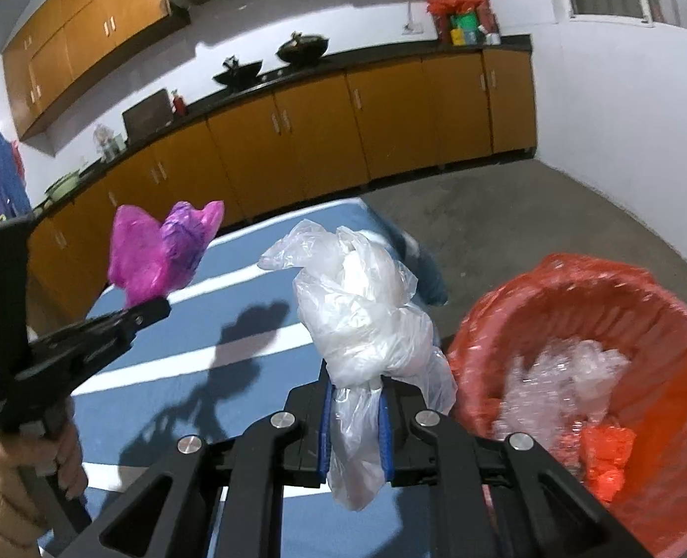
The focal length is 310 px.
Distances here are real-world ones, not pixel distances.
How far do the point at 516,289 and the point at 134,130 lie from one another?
2.44 meters

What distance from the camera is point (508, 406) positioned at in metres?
0.21

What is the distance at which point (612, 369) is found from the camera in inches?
7.89

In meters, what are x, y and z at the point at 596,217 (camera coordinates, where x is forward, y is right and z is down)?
(1.042, 1.176, -0.298)

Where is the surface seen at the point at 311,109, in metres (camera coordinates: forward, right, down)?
(1.392, -0.169, -0.868)

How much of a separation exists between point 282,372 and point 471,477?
21.0 cm

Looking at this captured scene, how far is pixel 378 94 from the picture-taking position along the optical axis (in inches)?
54.18

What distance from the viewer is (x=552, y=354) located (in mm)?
256

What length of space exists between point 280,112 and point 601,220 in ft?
5.46

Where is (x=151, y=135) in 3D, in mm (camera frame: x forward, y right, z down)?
(1317, -1072, -799)

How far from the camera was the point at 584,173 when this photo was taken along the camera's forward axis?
1.25 meters

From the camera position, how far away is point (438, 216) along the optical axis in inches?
52.95

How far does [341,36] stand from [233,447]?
2.23 m

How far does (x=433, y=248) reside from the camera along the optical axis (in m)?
1.17

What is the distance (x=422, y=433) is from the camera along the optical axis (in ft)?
0.23

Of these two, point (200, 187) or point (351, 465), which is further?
point (200, 187)

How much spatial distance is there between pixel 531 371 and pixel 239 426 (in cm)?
27.8

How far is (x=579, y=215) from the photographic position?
1086 mm

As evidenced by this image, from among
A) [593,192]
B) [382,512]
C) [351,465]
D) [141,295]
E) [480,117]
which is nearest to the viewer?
[351,465]

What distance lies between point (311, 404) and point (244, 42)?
2.24 meters

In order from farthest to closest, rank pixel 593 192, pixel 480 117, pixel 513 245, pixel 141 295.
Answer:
pixel 480 117 → pixel 593 192 → pixel 513 245 → pixel 141 295

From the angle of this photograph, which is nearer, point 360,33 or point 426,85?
point 426,85

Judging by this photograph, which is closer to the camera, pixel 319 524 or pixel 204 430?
pixel 319 524
